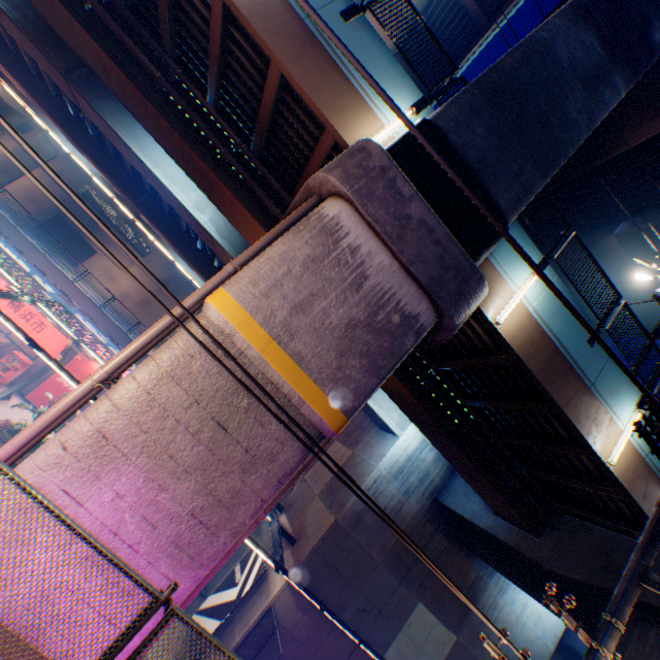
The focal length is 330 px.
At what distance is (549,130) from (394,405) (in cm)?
1246

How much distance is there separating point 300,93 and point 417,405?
9.53 meters

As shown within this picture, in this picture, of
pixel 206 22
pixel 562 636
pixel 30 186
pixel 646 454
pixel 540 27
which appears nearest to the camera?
pixel 206 22

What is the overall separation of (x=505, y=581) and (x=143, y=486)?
831 inches

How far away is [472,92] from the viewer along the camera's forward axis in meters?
7.59

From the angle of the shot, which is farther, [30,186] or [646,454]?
[30,186]

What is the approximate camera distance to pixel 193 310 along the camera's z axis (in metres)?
6.11

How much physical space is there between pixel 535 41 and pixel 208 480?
1246 cm

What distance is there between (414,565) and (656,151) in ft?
77.6

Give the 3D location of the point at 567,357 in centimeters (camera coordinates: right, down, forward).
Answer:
(623, 72, 865)

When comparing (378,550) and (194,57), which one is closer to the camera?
(194,57)

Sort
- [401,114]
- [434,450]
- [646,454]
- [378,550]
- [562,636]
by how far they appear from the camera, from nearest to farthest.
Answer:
1. [401,114]
2. [646,454]
3. [378,550]
4. [434,450]
5. [562,636]

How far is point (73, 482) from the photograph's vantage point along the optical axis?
4.54 m

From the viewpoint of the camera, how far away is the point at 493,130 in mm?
7641

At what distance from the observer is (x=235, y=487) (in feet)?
17.0

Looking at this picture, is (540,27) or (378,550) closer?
(540,27)

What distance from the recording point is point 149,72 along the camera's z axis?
29.8ft

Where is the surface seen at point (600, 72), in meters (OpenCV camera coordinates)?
(7.48, -7.11, 9.12)

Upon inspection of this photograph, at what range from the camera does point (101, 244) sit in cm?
309

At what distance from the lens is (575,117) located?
8.61 m

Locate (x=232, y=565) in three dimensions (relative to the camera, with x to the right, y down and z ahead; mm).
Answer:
(-5459, 13199, 18484)

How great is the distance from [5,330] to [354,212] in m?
26.6

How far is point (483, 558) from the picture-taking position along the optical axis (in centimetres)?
1532
